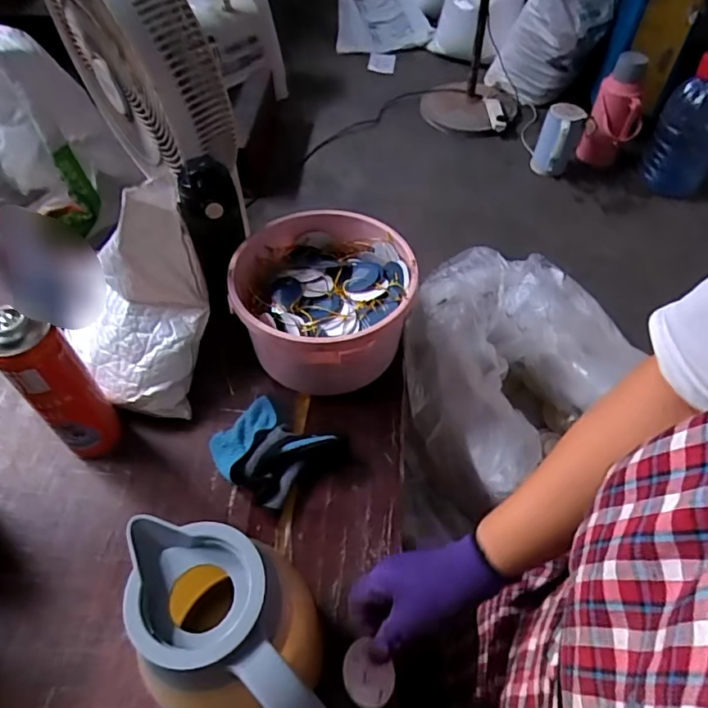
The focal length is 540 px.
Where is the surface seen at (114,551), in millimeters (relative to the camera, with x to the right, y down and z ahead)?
(-256, 212, 580)

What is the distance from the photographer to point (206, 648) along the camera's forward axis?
31.9 cm

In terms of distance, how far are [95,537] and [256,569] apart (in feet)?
1.113

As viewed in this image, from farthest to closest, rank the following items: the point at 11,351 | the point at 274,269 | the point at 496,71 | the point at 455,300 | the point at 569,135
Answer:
the point at 496,71 → the point at 569,135 → the point at 455,300 → the point at 274,269 → the point at 11,351

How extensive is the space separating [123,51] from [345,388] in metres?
0.529

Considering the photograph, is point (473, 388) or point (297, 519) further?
point (473, 388)

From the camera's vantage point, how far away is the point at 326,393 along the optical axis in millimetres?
692

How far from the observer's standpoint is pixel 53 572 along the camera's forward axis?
57.3cm

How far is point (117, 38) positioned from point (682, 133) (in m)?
1.881

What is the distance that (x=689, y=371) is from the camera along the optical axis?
341 millimetres

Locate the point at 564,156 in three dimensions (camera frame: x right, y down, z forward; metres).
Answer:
(0.805, -0.758, 2.078)

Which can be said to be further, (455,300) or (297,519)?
(455,300)

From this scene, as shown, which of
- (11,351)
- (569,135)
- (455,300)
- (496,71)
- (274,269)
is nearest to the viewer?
(11,351)

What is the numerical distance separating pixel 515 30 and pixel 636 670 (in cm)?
249.3

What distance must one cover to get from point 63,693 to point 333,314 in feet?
1.508

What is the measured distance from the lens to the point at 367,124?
2553 millimetres

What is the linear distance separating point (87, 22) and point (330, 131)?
6.093 feet

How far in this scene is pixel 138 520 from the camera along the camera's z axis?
14.28 inches

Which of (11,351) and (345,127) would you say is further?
(345,127)

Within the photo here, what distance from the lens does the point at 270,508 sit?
59.1 centimetres

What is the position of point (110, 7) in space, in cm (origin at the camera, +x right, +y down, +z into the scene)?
(-30.1, -42.8, 67.0)

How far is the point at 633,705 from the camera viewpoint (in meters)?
0.230

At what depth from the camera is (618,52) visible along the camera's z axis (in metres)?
1.902
